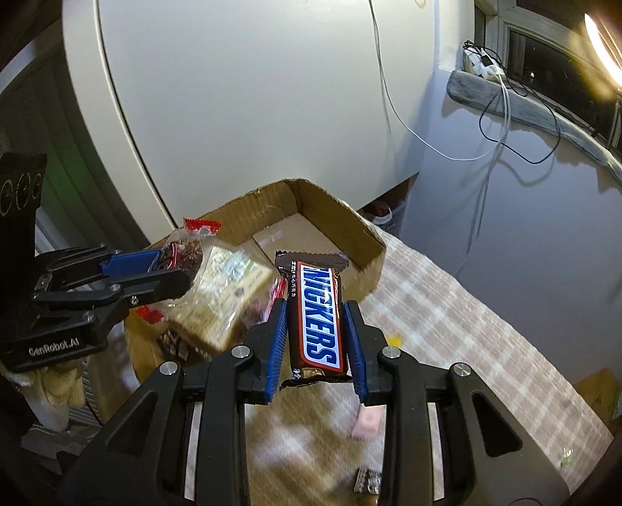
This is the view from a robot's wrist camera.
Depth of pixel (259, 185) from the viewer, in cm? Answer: about 34.1 cm
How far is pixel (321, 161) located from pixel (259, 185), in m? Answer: about 0.119 m
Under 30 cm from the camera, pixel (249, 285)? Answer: yep
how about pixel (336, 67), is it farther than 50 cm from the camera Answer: nope
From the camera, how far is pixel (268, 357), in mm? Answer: about 77 mm
